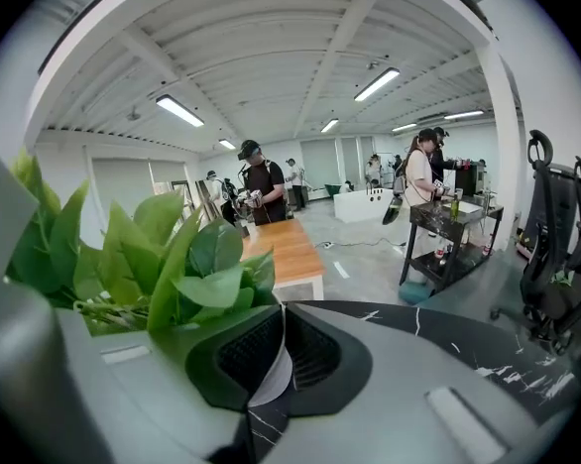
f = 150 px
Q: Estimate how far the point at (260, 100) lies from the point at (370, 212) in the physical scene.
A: 350.0 cm.
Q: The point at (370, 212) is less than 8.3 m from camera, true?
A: Yes.
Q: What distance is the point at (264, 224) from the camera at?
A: 170.7 cm.
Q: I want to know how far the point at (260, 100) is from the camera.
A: 242.1 cm.
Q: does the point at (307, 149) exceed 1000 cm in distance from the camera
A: No.
